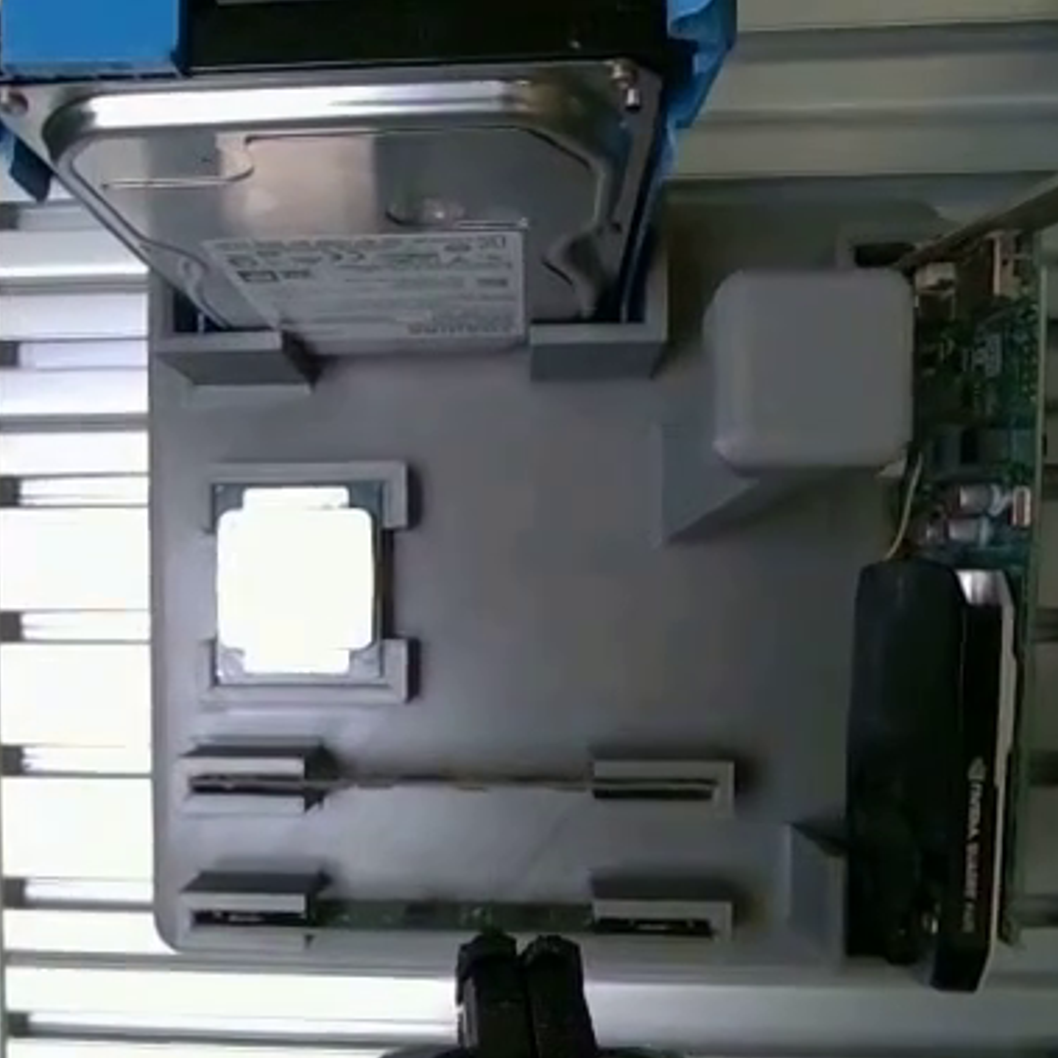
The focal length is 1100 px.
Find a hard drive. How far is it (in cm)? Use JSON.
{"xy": [361, 210], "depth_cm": 19.3}
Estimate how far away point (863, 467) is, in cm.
16.3
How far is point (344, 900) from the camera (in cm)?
30.7
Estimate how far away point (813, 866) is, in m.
0.275
